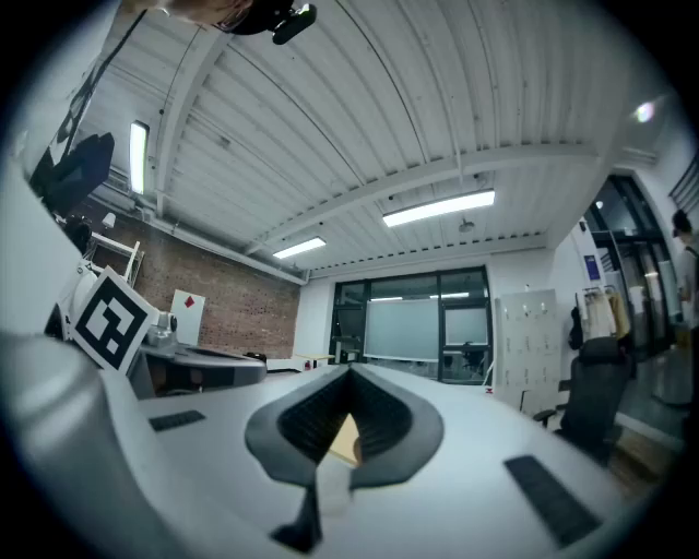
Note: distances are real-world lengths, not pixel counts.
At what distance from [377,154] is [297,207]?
129.2cm

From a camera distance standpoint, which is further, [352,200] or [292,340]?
[292,340]

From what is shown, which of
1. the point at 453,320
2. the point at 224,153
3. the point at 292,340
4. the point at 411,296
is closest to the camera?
the point at 224,153

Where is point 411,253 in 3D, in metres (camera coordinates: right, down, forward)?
(1.170, -0.566, 3.081)

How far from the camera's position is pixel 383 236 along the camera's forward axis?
2.670 metres

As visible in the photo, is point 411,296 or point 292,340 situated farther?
point 292,340

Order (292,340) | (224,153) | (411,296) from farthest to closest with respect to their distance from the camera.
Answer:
(292,340)
(411,296)
(224,153)

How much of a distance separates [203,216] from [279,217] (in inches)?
57.83

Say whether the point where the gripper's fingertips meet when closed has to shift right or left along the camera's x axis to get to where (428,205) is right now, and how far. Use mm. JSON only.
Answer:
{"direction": "right", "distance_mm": 752}

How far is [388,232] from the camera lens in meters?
2.539

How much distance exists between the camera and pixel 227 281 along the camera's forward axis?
295.1 centimetres

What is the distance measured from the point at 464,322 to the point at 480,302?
45.1 cm

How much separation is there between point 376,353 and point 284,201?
10.602 ft

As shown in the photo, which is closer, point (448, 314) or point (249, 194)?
point (249, 194)

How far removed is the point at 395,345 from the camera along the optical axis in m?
3.133

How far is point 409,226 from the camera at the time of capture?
234.0 cm

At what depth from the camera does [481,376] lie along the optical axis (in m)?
2.164

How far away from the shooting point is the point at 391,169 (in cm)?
145.6

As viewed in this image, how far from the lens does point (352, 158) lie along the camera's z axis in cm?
137.7

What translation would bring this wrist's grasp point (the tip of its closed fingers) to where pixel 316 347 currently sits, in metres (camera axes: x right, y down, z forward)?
(-0.834, 1.505, 3.635)

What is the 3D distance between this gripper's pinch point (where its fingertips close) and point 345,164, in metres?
1.830

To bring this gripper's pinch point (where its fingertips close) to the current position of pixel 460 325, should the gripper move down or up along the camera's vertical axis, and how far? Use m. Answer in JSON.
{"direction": "down", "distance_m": 0.723}

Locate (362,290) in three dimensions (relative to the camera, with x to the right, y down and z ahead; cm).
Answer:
(26.0, 20.0, 395.7)

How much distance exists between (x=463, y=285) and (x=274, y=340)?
14.293ft

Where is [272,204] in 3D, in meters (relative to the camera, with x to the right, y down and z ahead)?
(-1.102, -1.094, 2.048)

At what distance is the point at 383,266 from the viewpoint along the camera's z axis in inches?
131.43

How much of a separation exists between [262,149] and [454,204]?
1.948 meters
